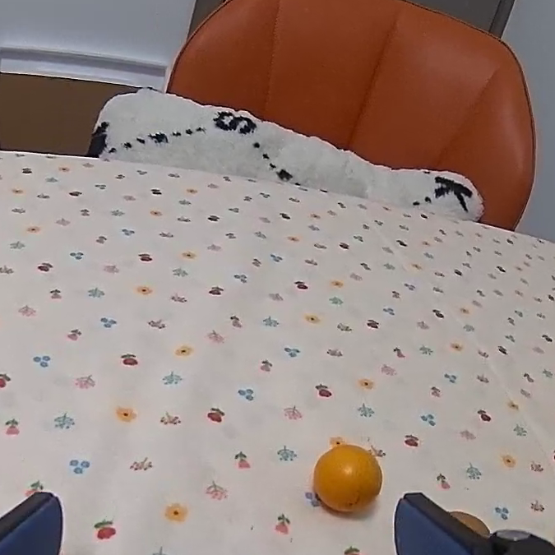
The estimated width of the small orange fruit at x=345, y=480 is 2.5 centimetres.
